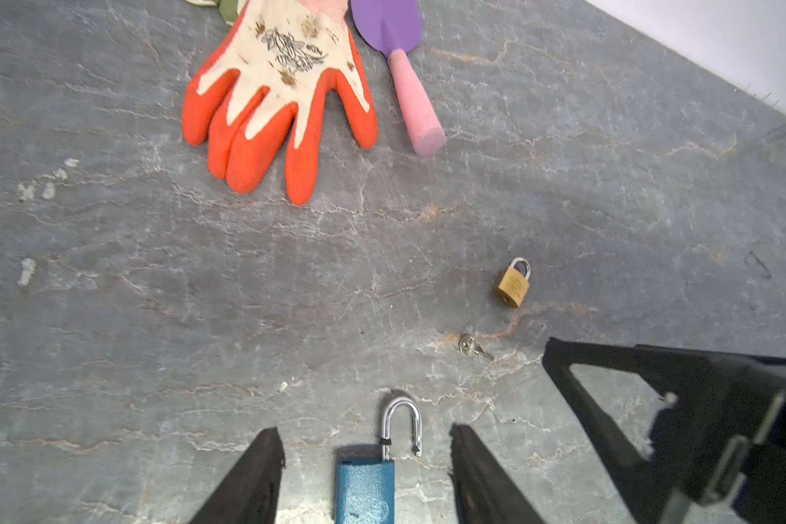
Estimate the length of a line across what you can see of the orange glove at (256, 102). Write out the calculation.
Actual size ≈ 13.9 cm
Edge pixels: (184, 102), (372, 102)
Apparent size = 372 - 184 = 188 px
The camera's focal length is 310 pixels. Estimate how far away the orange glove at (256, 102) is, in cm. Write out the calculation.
Distance = focal length × actual size / apparent size = 310 × 13.9 / 188 = 22.9 cm
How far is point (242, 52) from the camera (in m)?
0.227
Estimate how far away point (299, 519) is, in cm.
19.0
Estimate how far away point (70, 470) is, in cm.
16.5
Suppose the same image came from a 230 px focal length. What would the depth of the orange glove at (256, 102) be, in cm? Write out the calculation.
Distance = focal length × actual size / apparent size = 230 × 13.9 / 188 = 17.0 cm
